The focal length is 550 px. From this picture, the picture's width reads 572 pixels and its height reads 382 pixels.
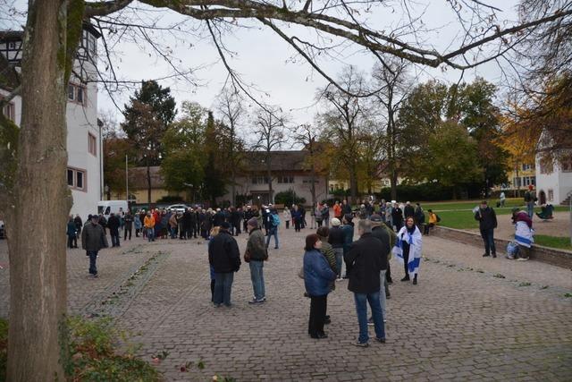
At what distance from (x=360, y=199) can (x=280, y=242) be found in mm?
44184

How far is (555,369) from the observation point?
6.30 m

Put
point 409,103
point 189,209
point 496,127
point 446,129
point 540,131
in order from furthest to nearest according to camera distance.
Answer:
point 446,129 → point 409,103 → point 189,209 → point 496,127 → point 540,131

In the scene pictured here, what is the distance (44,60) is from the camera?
4996 mm

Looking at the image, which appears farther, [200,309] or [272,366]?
[200,309]

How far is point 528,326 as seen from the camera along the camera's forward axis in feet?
27.5

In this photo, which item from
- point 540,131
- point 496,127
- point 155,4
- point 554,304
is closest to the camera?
point 155,4

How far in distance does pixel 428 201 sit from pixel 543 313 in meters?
56.8

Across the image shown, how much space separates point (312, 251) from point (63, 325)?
4.17 metres

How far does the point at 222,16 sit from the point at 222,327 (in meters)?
4.91

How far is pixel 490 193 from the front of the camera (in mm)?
66500

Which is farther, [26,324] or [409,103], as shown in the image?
[409,103]

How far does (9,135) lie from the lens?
5543mm

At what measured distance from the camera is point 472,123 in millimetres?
65875

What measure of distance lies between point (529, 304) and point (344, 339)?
414 centimetres

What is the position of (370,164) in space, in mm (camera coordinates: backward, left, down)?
(-56125, -8544, -2712)

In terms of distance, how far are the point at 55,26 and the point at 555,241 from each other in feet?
57.0

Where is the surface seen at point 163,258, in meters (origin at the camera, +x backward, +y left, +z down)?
(-19.56, 4.33, 2.39)

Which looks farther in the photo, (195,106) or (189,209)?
(195,106)

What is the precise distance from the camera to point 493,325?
8.57 m

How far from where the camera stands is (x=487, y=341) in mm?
7617

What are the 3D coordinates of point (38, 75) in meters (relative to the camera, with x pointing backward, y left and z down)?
(-4.99, 2.22, -1.04)

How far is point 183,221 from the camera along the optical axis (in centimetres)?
2989
